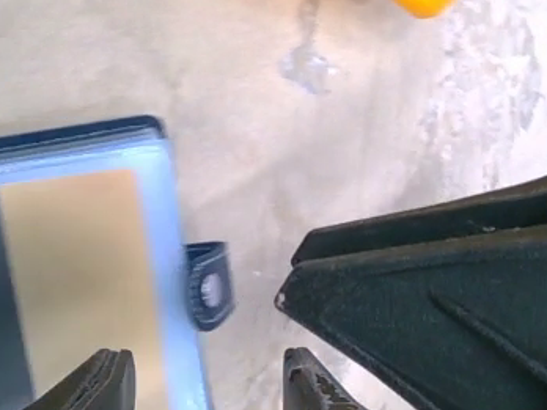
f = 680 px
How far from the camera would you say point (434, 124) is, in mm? Somewhere near 372 mm.
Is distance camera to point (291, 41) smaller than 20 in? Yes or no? Yes.
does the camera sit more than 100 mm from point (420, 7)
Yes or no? Yes.
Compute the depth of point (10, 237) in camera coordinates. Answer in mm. 164 mm from the camera.
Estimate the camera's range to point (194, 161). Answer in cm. About 23.1 cm from the camera.
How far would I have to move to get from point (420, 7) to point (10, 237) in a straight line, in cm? roughly 19.9 cm
